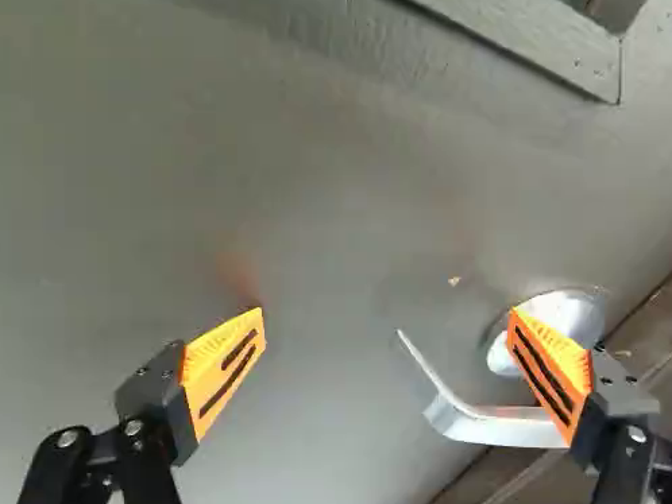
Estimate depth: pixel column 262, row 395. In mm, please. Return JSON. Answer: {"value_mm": 238}
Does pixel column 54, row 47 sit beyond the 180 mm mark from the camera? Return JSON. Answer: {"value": false}
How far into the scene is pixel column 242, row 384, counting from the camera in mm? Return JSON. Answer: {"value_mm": 229}
